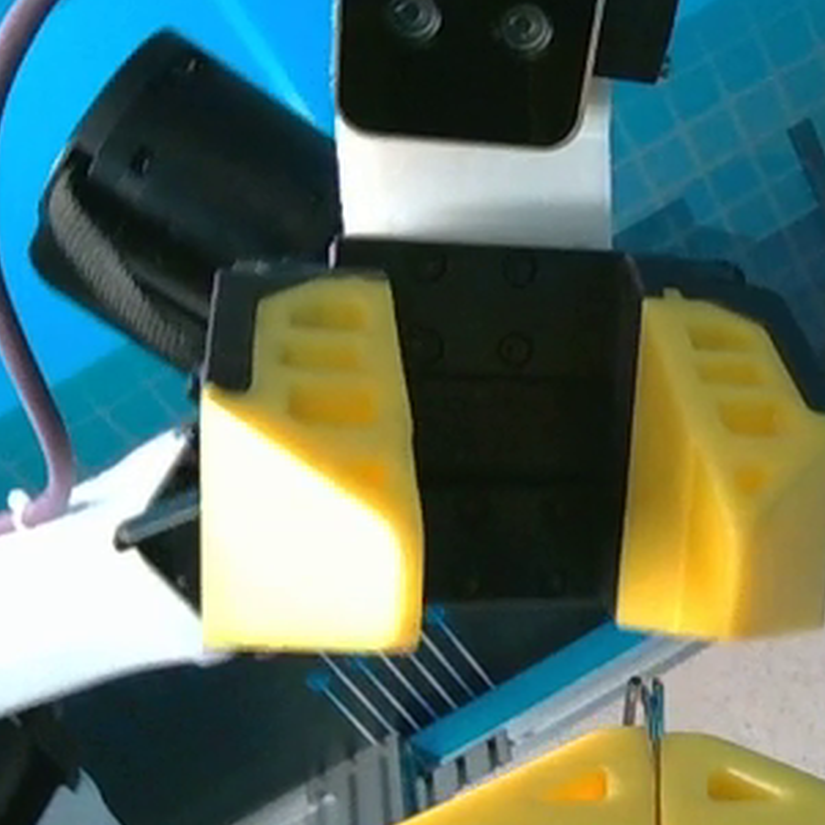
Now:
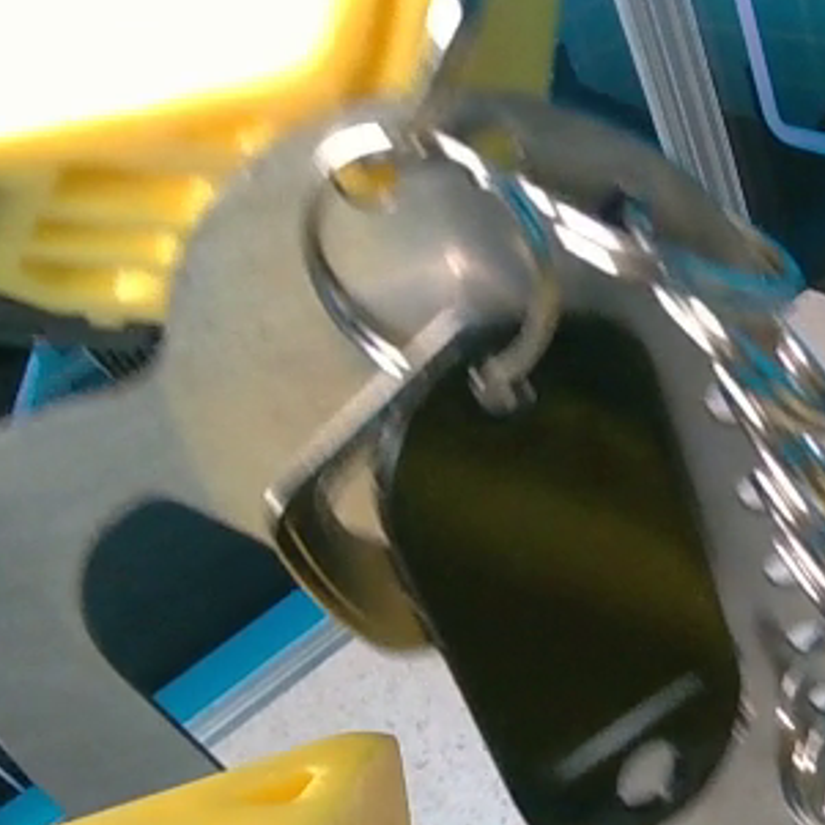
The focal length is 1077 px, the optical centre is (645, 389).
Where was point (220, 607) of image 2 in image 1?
hidden
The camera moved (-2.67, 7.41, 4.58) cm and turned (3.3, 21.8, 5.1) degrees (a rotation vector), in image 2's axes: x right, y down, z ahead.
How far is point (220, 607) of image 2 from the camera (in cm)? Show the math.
In image 1: hidden, so can't triangulate
Depth by eye ~ 78.5 cm
